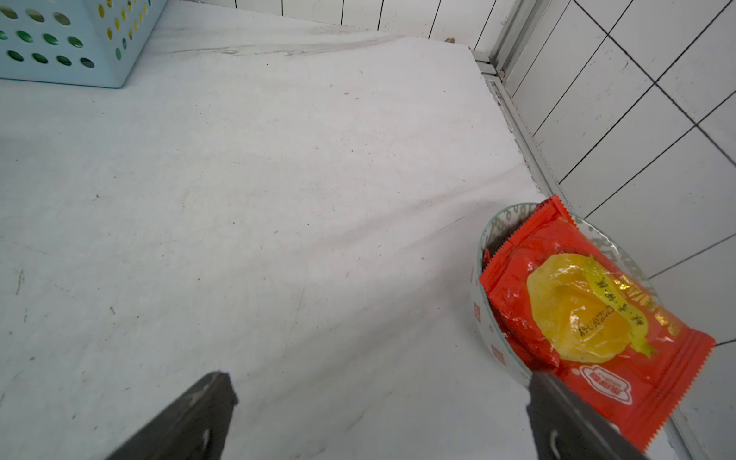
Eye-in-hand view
What depth does the camera see pixel (52, 65) at (inches)? Digits only.
9.9

What depth does the camera see pixel (181, 7) at (inches)? Digits only.
14.2

What depth does the camera see pixel (115, 317) at (inches)? Digits only.
7.2

What depth does the camera see pixel (484, 402) at (inches)? Digits only.
7.6

